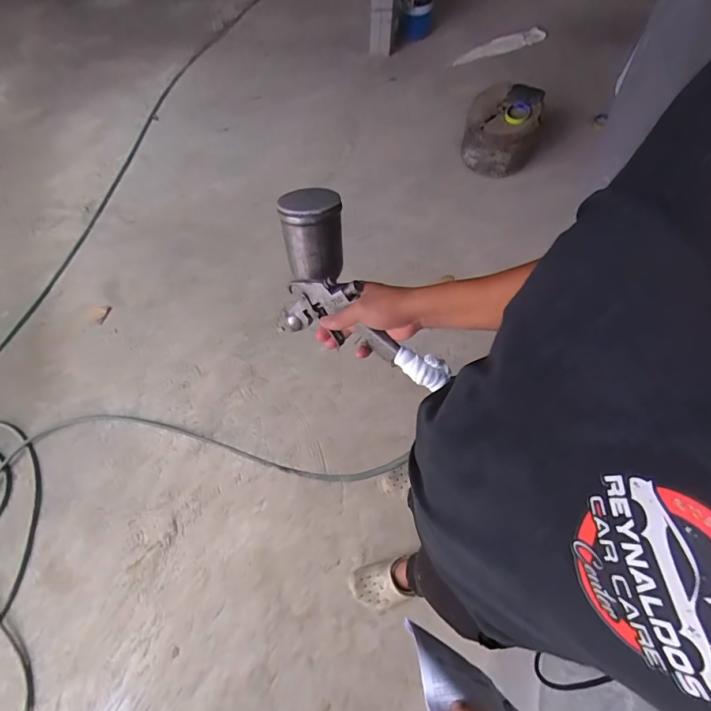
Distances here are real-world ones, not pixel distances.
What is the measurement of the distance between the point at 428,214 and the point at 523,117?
0.46 metres

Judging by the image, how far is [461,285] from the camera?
0.50 metres

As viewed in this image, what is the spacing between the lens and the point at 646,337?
19.4 centimetres

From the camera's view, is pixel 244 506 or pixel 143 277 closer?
pixel 244 506

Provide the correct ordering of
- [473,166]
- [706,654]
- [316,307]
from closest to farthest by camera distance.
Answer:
1. [706,654]
2. [316,307]
3. [473,166]

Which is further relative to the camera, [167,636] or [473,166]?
[473,166]

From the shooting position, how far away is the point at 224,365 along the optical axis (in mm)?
1486

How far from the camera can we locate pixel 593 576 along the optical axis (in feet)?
0.66

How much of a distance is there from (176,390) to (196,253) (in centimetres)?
54.0

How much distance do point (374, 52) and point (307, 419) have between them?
1842mm

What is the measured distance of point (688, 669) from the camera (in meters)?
0.17

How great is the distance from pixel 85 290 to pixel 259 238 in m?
0.69

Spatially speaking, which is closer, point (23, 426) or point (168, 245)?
point (23, 426)

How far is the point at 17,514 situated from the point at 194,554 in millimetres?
574

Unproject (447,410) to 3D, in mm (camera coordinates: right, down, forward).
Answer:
(84, 50, 401)

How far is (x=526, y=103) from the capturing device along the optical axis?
1.58 m

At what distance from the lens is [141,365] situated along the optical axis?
1526mm

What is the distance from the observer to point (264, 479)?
1340 mm

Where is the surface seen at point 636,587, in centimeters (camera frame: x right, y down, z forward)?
(11.7, 9.6, 18.2)

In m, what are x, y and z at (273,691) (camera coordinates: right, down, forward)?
(-0.211, 0.861, 1.123)

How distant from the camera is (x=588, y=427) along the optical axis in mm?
208

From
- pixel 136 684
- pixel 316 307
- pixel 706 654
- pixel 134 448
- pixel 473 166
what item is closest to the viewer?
pixel 706 654

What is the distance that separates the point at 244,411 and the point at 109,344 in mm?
587
